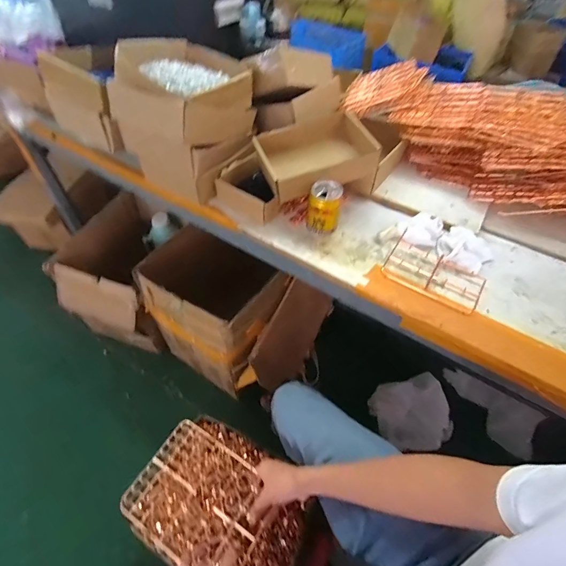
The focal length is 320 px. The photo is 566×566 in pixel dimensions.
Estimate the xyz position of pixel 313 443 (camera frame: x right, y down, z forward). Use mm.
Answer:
(52, 277, 554)

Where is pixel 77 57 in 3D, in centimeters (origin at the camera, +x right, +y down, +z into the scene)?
(-46.5, -50.9, 72.7)

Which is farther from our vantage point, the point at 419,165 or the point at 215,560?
the point at 419,165

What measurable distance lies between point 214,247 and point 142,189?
22.3 cm

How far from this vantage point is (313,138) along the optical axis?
0.69 m

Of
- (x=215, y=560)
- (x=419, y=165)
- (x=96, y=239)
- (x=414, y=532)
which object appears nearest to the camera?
(x=414, y=532)

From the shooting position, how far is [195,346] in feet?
3.02

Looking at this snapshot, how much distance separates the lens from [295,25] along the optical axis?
2272 millimetres

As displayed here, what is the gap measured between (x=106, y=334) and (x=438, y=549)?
1.14 m

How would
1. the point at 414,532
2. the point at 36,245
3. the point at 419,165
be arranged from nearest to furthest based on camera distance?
1. the point at 414,532
2. the point at 419,165
3. the point at 36,245

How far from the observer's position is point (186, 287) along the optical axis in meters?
0.84

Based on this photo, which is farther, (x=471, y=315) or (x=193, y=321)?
(x=193, y=321)

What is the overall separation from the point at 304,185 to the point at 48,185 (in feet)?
3.26

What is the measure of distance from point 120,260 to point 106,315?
34.7 centimetres

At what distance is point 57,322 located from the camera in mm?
1134

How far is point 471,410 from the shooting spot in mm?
1052

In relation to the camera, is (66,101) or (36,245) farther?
(36,245)

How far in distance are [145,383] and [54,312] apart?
1.359ft

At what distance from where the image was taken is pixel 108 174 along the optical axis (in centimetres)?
82.1

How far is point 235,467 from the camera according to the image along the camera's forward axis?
1.889 ft

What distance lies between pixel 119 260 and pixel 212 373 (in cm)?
62.8

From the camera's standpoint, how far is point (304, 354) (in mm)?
1127

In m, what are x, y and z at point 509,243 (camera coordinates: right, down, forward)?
(0.447, -0.079, 0.636)
